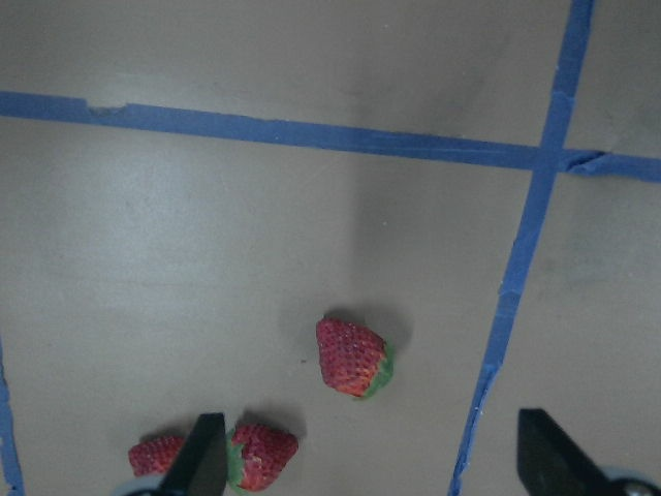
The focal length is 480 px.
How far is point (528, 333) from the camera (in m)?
0.230
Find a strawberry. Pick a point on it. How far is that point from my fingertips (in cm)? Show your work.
Where the fingertips would meet: pixel (368, 422), depth ≈ 16.0 cm
Strawberry: pixel (354, 355), depth ≈ 20.5 cm
Ahead = object depth − fingertip depth = 20.5 − 16.0 = 4.5 cm
Right of the fingertips ≈ -0.3 cm
Down from the fingertips ≈ -1.2 cm
Straight-line distance = √(ahead² + right² + down²) = √(4.5² + (-0.3)² + (-1.2)²) = 4.7 cm
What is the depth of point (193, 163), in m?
0.201
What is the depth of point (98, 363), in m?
0.235
